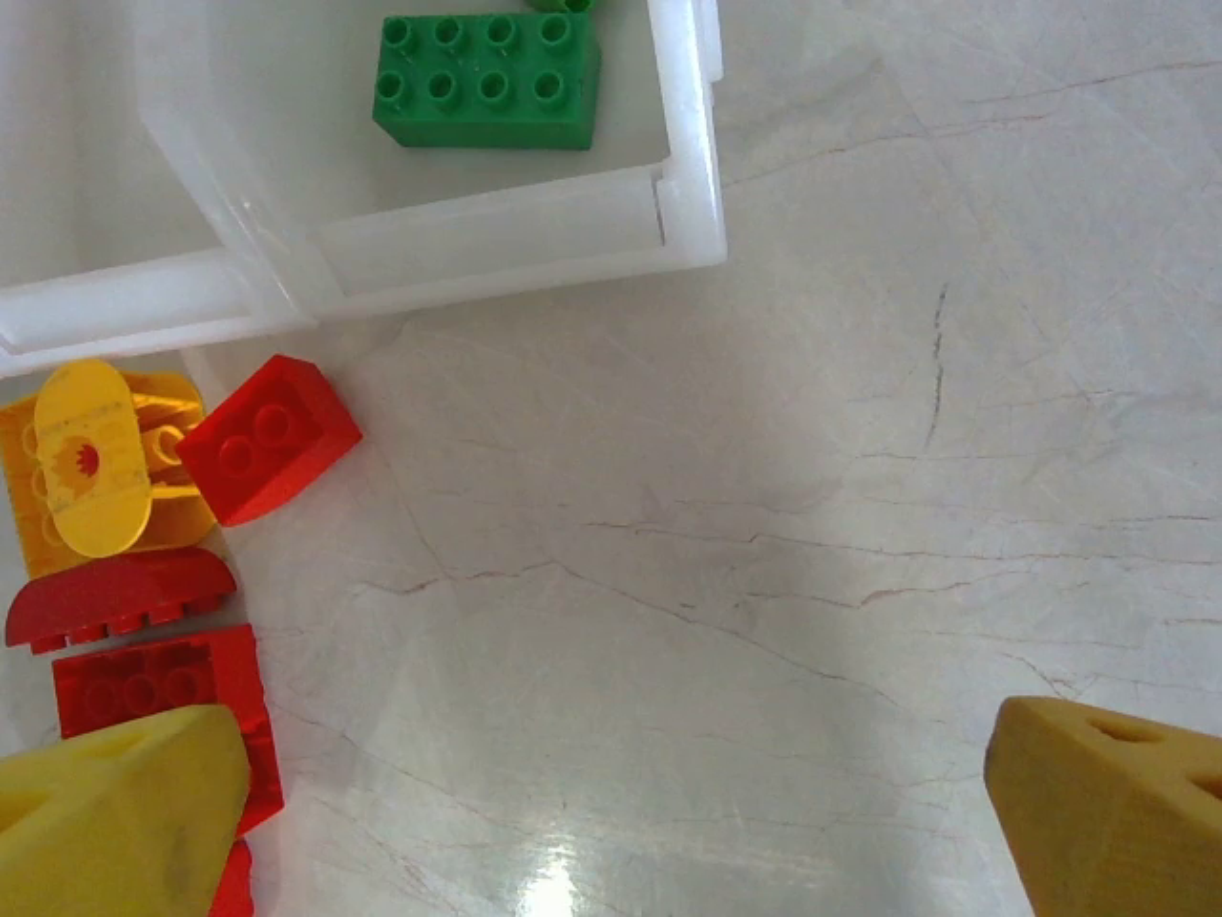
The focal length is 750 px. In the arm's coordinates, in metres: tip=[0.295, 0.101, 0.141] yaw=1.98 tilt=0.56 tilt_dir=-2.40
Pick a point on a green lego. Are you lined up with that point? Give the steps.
Green lego: pixel (464, 81)
Where the gripper would land: (703, 610)
Error right in the picture ≈ -0.063 m
Error up in the picture ≈ 0.155 m
Picture right, in the arm's axes = (cos(yaw), sin(yaw)) = (cos(1.98), sin(1.98)) = (-0.398, 0.917)
Picture up, in the arm's axes = (-sin(yaw), cos(yaw)) = (-0.917, -0.398)
Move = error right × picture right + error up × picture up = -0.063 × (-0.398, 0.917) + 0.155 × (-0.917, -0.398) = (-0.117, -0.119) m
Goal = tip + move = (0.295, 0.101) + (-0.117, -0.119) = (0.178, -0.018) m
Length of the move = √((-0.117)² + (-0.119)²) = 0.167 m
Lined up (within 0.02 m)? 0.167 ≥ 0.02, so no
